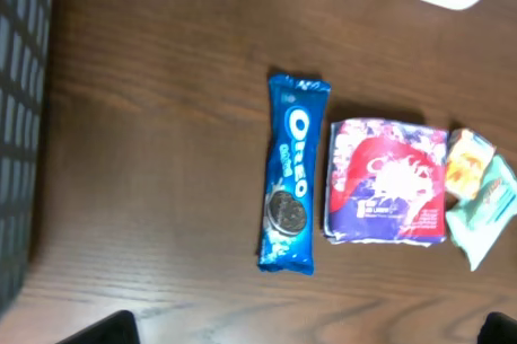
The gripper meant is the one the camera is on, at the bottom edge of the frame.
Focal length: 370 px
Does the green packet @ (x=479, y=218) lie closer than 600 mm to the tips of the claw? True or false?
True
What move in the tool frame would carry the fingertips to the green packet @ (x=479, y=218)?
205 mm to the right, 134 mm down and 311 mm forward
